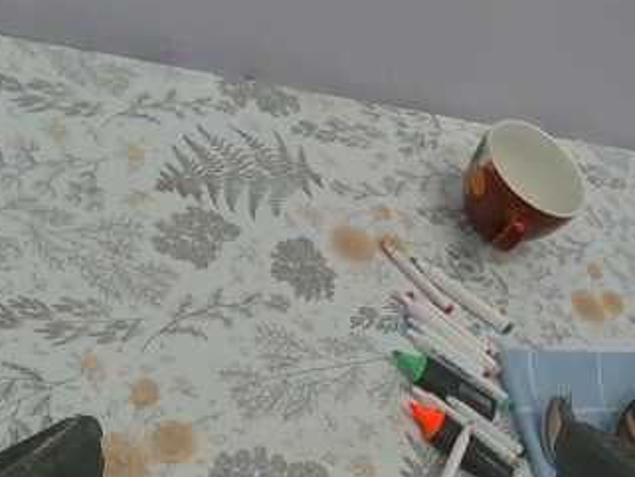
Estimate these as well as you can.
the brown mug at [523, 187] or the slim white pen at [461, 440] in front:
the slim white pen
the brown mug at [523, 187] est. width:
103 millimetres
